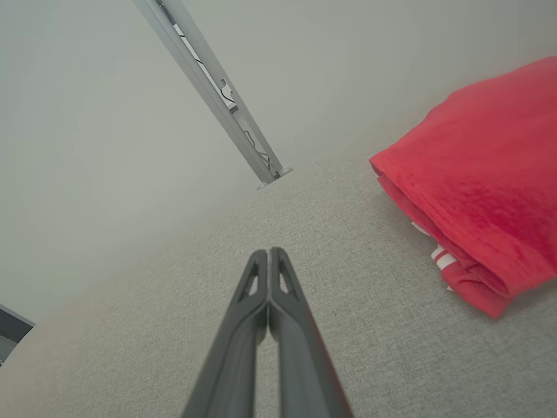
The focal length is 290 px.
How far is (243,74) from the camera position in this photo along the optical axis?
664 mm

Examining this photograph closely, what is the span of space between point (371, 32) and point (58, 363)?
84.2 centimetres

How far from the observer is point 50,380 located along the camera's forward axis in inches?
14.31

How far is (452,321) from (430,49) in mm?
690

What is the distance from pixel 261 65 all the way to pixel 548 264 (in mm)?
639

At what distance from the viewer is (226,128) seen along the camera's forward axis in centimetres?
71.7

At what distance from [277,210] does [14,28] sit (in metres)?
0.67

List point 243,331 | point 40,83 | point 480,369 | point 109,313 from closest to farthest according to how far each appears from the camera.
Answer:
point 243,331, point 480,369, point 109,313, point 40,83

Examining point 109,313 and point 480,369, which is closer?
point 480,369

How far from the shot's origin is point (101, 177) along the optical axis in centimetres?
73.2

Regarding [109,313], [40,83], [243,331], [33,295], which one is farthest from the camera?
[33,295]

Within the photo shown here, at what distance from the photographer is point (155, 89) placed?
654 mm

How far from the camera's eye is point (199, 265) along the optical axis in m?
0.38

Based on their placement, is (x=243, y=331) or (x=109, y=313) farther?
(x=109, y=313)

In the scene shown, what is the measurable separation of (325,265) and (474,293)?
0.12m

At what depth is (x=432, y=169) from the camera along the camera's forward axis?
0.22m

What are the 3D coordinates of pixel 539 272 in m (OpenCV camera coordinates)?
(0.142, 0.035, 0.155)

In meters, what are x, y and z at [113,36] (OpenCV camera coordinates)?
(-0.343, -0.359, 0.596)

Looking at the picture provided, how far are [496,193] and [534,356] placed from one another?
95mm

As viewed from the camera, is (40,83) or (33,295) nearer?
(40,83)

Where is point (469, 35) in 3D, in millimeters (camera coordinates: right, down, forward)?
(423, -385, 666)

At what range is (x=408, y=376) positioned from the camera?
0.566 ft

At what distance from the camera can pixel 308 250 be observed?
0.957 feet
